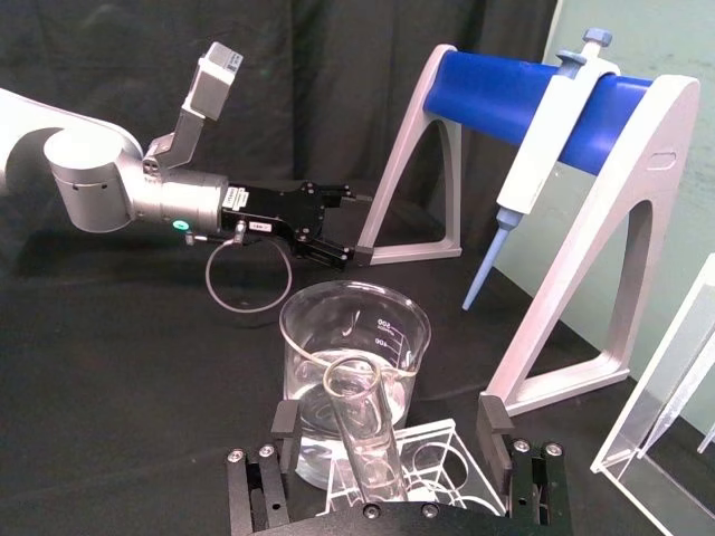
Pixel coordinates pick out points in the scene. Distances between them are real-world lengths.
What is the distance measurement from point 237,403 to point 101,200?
0.221 meters

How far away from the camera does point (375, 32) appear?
792 millimetres

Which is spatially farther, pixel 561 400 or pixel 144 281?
pixel 144 281

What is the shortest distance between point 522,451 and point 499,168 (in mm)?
896

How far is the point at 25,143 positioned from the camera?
387 millimetres

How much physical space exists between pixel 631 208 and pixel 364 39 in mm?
637

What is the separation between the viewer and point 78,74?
2.291 feet

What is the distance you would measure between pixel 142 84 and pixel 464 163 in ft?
2.074

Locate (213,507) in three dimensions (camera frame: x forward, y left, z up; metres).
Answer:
(0.289, 0.094, -0.158)

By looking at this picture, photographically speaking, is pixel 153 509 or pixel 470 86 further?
pixel 470 86

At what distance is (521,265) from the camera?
3.288ft

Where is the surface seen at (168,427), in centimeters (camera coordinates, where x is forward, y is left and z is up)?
(33.7, 14.5, -12.2)

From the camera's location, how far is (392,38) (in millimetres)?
803

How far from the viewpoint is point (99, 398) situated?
1.161 ft

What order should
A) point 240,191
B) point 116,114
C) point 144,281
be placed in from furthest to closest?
point 116,114
point 144,281
point 240,191

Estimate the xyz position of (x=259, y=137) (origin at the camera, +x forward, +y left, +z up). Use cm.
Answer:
(82.5, 18.2, 24.6)

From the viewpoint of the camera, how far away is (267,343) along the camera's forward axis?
434mm

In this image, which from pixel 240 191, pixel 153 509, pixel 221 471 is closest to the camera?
pixel 153 509

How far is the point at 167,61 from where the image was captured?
72.0 cm

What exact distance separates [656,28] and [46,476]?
92.5 cm

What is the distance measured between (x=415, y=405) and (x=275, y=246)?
307mm

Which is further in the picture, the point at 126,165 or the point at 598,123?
the point at 126,165

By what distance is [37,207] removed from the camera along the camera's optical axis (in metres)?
0.637
